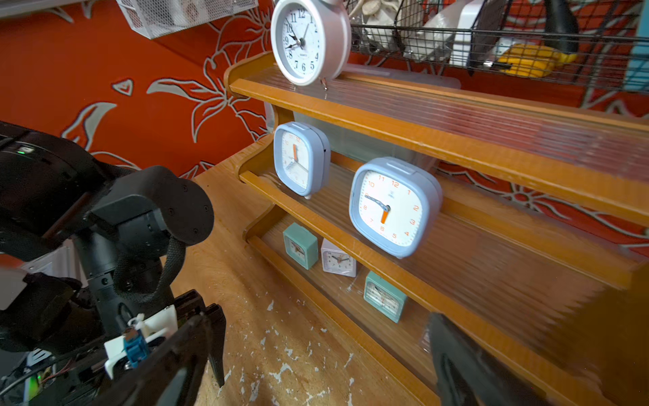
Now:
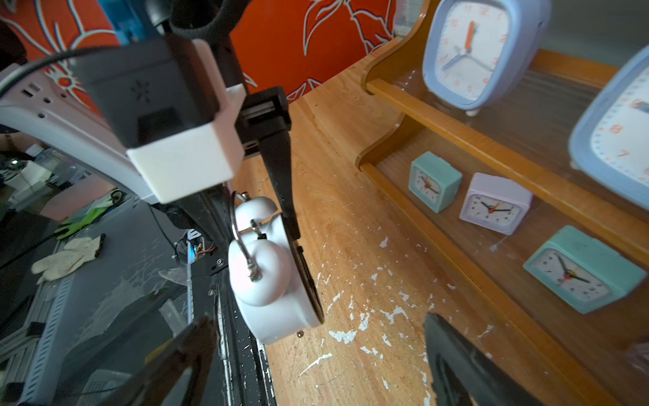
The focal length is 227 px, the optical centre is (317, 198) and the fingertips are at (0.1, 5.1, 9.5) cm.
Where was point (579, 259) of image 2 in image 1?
[383, 285]
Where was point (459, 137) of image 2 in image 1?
[299, 215]
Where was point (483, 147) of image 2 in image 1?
[313, 221]
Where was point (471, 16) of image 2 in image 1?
[293, 141]
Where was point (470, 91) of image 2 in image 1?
[304, 183]
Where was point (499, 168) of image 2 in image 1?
[322, 235]
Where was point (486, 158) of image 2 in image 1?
[315, 228]
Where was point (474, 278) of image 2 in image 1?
[336, 318]
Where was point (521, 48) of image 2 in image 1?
[318, 163]
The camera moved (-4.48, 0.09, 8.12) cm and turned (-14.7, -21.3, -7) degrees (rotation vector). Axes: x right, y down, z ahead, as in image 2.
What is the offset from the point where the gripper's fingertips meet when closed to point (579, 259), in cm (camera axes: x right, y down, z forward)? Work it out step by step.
Same point in image 1: (383, 285)
Lens distortion: small
Without the rotation = (383, 285) rotated by (14.7, 21.3, 7) degrees = (472, 246)
Disparity in x = 472 - 579 = -107 px
Pixels from centre = 472 - 317 = 155 px
Depth = (focal length * move right - pixels from centre * move ahead) / disparity = (227 * (-4.48) - 155 * 8.12) / (-107) = (-1016.96 - 1258.6) / (-107) = -2275.56 / (-107) = 21.3 cm
Right of the camera ≈ 24.7 cm
Down from the camera ≈ 5.4 cm
Offset = (right, down, depth) - fingertips = (24.7, 5.4, 21.3) - (0.1, 5.1, 9.5) = (24.6, 0.3, 11.8) cm
Between the fingers? no
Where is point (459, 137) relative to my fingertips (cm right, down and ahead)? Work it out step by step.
Same point in image 1: (299, 215)
Lens distortion: small
Without the rotation = (299, 215) rotated by (14.7, 21.3, 7) degrees = (388, 158)
Disparity in x = 388 - 459 = -71 px
Pixels from centre = 388 - 317 = 71 px
Depth = (focal length * move right - pixels from centre * move ahead) / disparity = (227 * (-4.48) - 71 * 8.12) / (-71) = (-1016.96 - 576.52) / (-71) = -1593.48 / (-71) = 22.4 cm
Right of the camera ≈ 14.0 cm
Down from the camera ≈ -5.6 cm
Offset = (right, down, depth) - fingertips = (14.0, -5.6, 22.4) - (0.1, 5.1, 9.5) = (13.9, -10.7, 12.9) cm
Between the fingers? no
